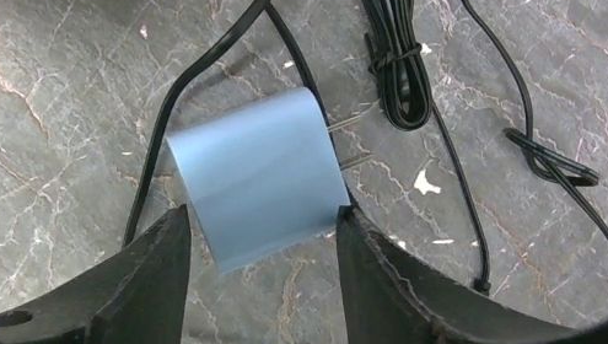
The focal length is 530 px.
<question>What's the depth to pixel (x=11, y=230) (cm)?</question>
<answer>approximately 15.0 centimeters</answer>
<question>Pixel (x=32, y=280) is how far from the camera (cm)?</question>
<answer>approximately 15.3 centimeters</answer>
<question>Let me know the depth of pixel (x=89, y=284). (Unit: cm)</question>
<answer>approximately 9.0 centimeters</answer>
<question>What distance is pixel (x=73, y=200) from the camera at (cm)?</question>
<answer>approximately 15.4 centimeters</answer>
